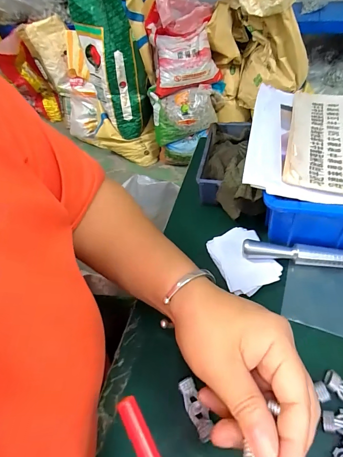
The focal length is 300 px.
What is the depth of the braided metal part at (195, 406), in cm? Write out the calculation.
Opposite edges: (180, 380), (209, 440)
Real size ≈ 5.8 cm
Apparent size = √((209 − 180)² + (440 − 380)²) = 67 px
Depth = focal length × real size ÷ apparent size = 300 × 5.8 ÷ 67 = 26.0 cm
